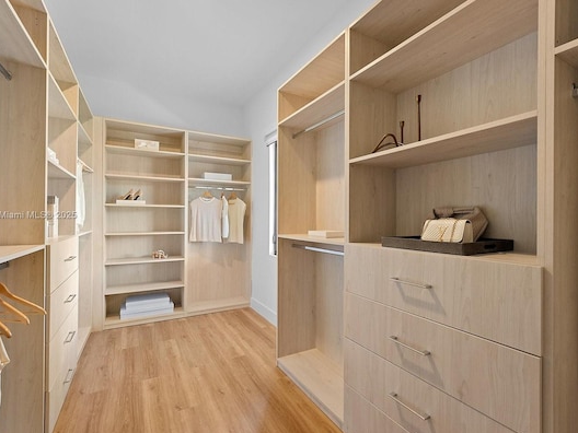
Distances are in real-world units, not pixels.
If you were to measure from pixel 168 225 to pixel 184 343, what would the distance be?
148 cm

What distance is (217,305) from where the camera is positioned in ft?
11.4

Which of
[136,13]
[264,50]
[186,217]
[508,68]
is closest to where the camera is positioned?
[508,68]

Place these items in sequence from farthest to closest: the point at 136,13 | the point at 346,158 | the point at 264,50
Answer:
the point at 264,50, the point at 136,13, the point at 346,158

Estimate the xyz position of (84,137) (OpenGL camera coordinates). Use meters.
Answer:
(-1.90, 0.74, -2.68)

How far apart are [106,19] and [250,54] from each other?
118cm

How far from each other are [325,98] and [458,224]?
3.55 feet

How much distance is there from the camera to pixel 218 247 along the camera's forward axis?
3731 mm

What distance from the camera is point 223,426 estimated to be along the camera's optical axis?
1606mm

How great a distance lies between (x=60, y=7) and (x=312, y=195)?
236 centimetres

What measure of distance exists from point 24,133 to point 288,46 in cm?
215

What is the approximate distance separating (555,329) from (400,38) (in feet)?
5.18

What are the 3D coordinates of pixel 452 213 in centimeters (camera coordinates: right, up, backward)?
(74, 1, -133)

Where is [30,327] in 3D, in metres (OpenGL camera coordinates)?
(-1.23, -0.53, -1.37)

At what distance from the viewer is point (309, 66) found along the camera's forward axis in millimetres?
1957

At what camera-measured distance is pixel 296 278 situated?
2322mm

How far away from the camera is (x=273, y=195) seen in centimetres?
333

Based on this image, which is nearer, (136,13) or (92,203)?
(136,13)

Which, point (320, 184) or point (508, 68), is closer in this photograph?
point (508, 68)

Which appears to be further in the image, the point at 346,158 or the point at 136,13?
the point at 136,13

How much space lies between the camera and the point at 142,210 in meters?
3.40

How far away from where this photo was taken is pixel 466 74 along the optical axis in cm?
136

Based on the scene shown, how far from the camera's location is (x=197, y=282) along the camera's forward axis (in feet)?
11.8
